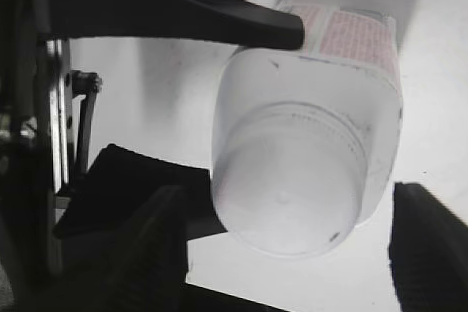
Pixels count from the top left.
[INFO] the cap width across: 3.9 centimeters
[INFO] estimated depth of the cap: 11.9 centimeters
